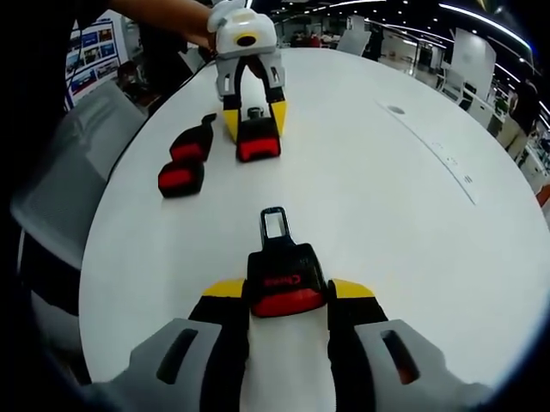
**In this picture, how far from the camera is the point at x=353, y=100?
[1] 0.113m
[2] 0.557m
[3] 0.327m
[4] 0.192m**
3

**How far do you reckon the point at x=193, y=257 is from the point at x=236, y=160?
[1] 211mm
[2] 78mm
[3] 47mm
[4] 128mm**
4

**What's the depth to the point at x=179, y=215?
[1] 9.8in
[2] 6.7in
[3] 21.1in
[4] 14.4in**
2

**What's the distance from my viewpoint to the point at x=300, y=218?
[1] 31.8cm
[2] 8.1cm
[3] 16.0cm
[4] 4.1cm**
3

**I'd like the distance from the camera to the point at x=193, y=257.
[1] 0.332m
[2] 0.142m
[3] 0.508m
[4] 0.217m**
2

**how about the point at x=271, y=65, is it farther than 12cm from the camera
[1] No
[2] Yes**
2

